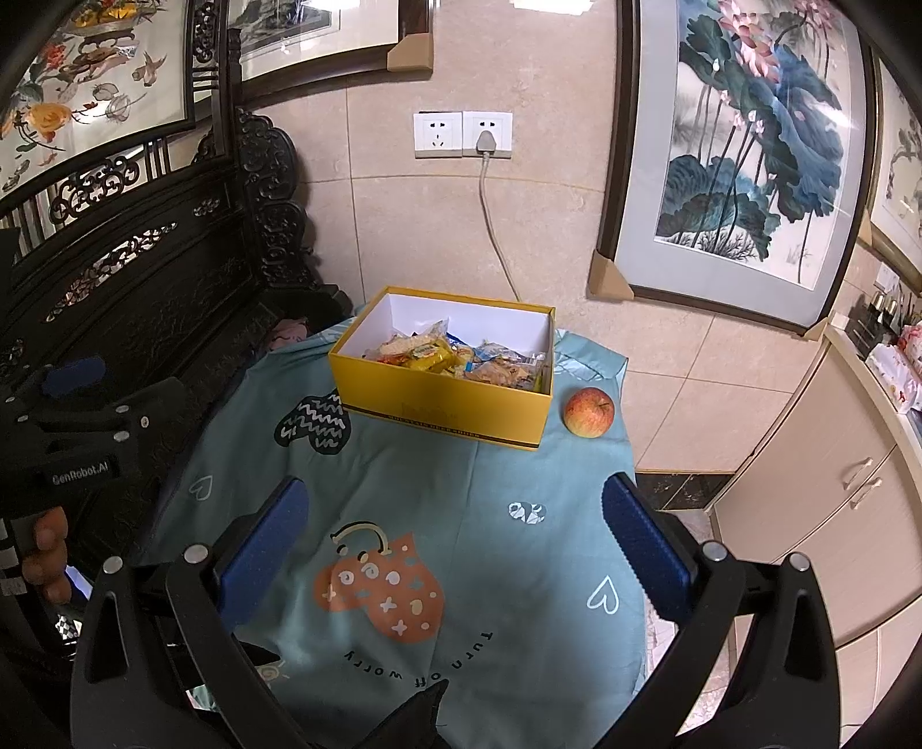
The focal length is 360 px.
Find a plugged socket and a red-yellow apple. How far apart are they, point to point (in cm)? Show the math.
Plugged socket: at (487, 138), depth ≈ 49.2 cm
Red-yellow apple: at (588, 412), depth ≈ 49.6 cm
Offset across the image ≈ 47.1 cm
Depth offset = 49.6 - 49.2 = 0.4 cm
Total distance = √(offset across the image² + depth offset²) = √(47.1² + 0.4²) = 47.1 cm
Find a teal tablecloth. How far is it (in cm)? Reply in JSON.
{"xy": [471, 489], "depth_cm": 46.9}
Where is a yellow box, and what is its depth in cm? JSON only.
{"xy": [445, 404], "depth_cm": 49.6}
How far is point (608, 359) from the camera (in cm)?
65.7
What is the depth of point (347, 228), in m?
0.655
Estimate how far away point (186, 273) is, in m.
0.448
